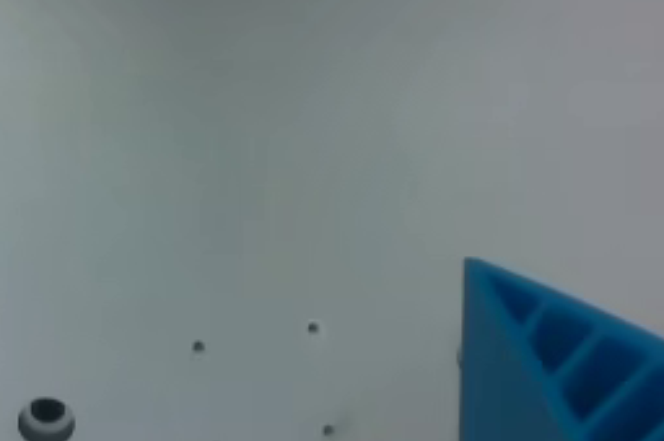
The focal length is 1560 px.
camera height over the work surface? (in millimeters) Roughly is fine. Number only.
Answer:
437
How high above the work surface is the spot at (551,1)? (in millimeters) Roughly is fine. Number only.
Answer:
0
